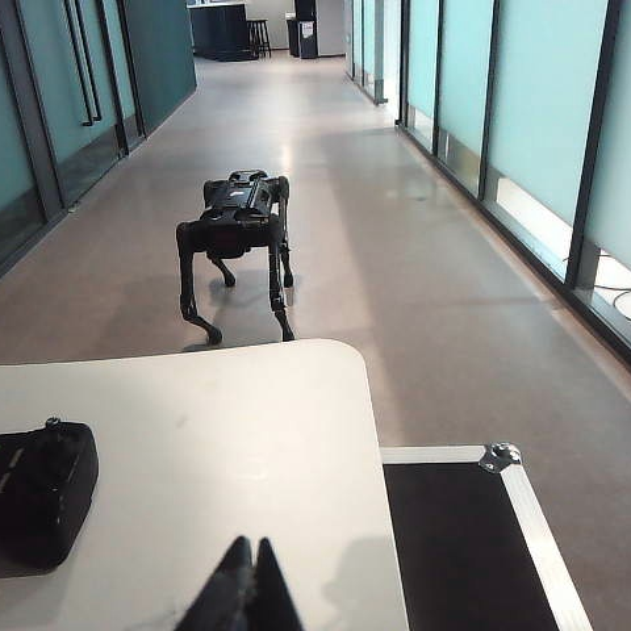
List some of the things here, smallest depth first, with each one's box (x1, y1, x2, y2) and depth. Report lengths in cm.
1. black flight case: [381, 443, 592, 631]; 58.3 cm
2. black quadruped robot: [176, 170, 294, 344]; 189.5 cm
3. black trash bin: [298, 20, 318, 59]; 763.4 cm
4. black trash bin: [287, 17, 300, 58]; 764.8 cm
5. black counter: [189, 4, 255, 62]; 772.5 cm
6. black bar stool: [247, 18, 272, 58]; 780.6 cm

